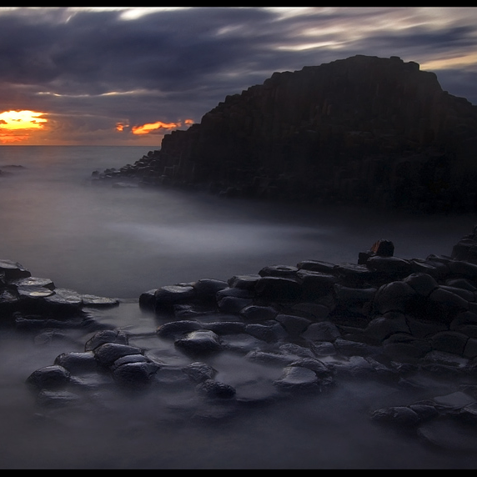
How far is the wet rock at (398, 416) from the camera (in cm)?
386.1
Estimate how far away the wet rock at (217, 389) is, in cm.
421.1
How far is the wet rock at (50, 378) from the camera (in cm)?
441.8
